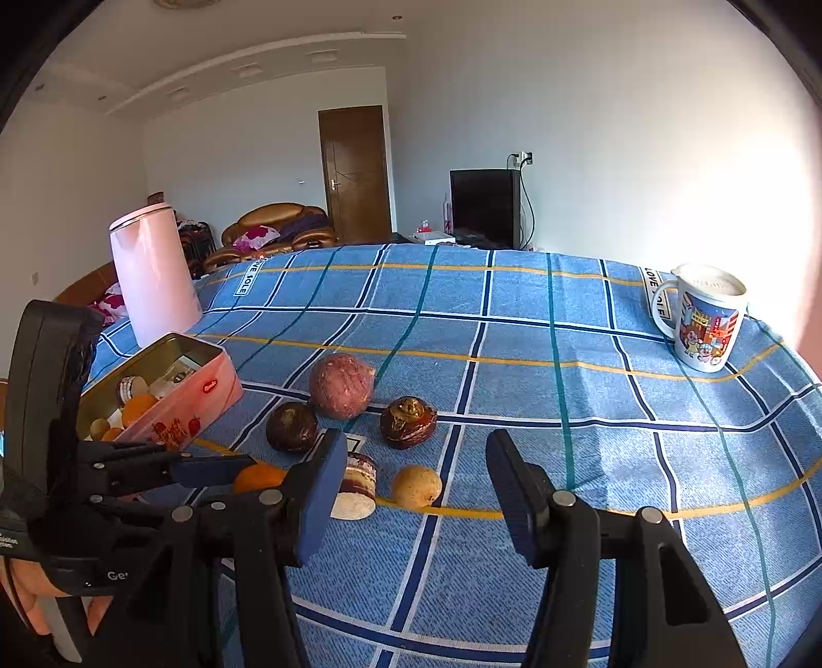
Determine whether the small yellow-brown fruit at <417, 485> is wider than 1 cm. Yep.
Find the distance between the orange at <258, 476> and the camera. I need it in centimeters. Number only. 15.1
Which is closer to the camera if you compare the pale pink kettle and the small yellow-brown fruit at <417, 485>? small yellow-brown fruit
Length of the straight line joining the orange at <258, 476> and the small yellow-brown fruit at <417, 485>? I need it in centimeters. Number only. 8.9
